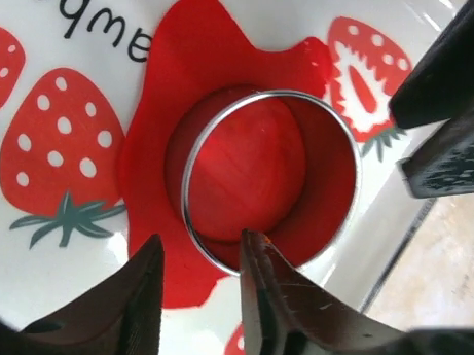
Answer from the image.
**How far past the fingertips, in the pointing direction, is the dough at (176, 93)? A rough figure will do.**
Roughly 5 cm

